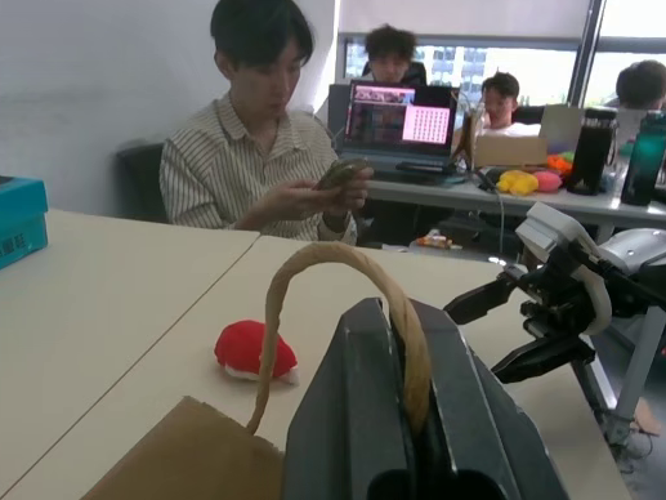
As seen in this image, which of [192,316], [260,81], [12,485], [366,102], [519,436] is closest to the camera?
[519,436]

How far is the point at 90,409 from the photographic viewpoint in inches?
16.06

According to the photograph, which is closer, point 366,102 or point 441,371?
point 441,371

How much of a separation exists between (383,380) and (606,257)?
1.230ft

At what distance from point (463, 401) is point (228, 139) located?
0.982 meters

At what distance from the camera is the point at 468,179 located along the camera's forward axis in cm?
123.3

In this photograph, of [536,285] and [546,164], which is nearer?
[536,285]

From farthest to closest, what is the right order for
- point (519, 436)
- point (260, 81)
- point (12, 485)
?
point (260, 81) → point (12, 485) → point (519, 436)

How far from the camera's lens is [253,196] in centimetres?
100.7

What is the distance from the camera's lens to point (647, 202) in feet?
3.689

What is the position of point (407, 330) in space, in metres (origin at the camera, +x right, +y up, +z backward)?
(0.011, -0.012, -0.073)

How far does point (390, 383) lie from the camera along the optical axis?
65 millimetres

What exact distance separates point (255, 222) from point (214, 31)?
35.1cm

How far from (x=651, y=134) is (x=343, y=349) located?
1255mm

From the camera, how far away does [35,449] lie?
35.9 centimetres

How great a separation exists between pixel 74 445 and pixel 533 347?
13.89 inches

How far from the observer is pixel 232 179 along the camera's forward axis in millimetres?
993

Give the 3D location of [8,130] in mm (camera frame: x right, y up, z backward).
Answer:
(-533, 196, -834)

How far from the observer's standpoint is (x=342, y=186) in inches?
37.99

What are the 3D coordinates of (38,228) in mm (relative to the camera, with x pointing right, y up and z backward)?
(-415, 30, -710)

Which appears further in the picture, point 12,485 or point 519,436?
point 12,485

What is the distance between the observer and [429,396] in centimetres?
6.5
